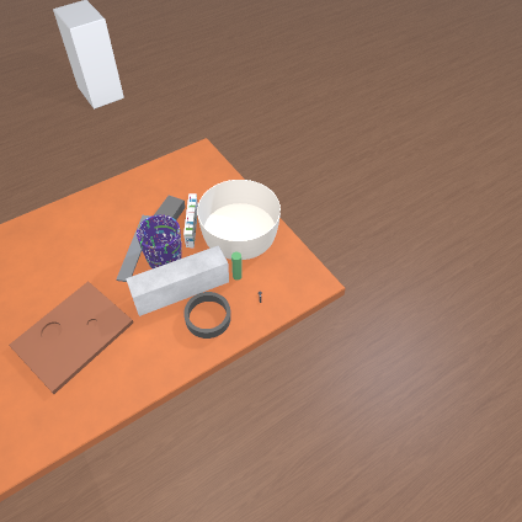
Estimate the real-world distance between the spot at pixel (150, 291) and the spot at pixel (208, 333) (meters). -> about 0.137m
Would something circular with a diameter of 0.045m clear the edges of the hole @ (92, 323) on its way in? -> no
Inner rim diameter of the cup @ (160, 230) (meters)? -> about 0.081m
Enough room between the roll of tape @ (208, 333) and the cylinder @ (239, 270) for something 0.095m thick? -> no
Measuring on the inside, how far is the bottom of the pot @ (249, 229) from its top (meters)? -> about 0.072m
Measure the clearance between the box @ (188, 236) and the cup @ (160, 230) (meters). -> about 0.010m
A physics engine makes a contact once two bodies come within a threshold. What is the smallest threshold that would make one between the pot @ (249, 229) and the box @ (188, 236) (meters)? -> about 0.011m
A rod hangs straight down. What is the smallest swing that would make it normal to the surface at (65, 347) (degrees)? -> about 0 deg
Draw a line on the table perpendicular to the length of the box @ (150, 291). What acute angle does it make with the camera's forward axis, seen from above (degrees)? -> about 25 deg
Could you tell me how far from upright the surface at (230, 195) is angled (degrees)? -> about 7 deg
